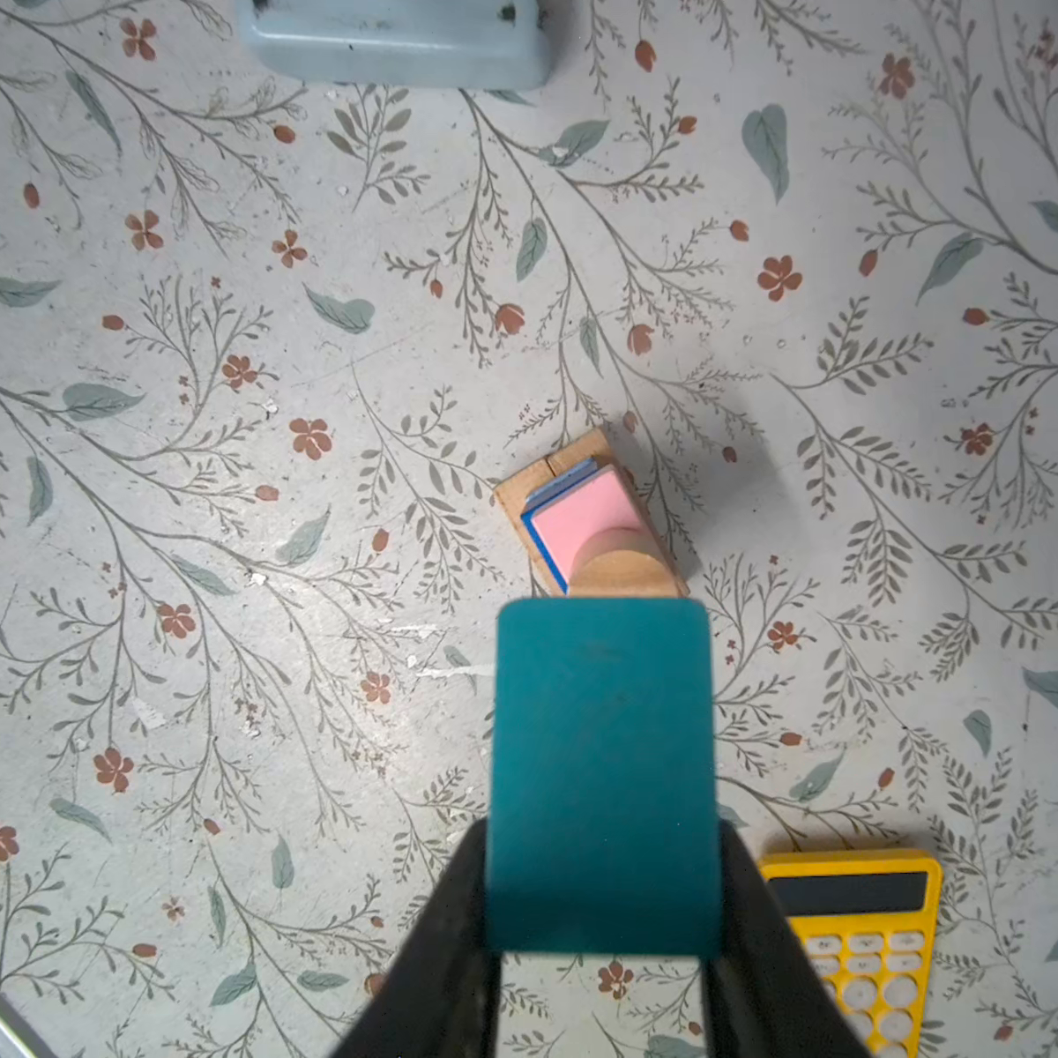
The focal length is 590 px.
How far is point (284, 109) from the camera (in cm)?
22.3
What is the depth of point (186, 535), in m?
0.249
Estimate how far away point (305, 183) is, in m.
0.228
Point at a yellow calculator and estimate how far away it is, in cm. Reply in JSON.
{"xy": [856, 901], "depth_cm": 27.0}
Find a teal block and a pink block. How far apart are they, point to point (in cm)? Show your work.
Teal block: at (603, 799), depth: about 7.7 cm
Pink block: at (597, 509), depth: about 17.8 cm
Gap across the image: about 3.6 cm
Depth gap = 17.8 - 7.7 = 10.1 cm
Total distance = sqrt(gap across the image^2 + depth gap^2) = sqrt(3.6^2 + 10.1^2) = 10.7 cm
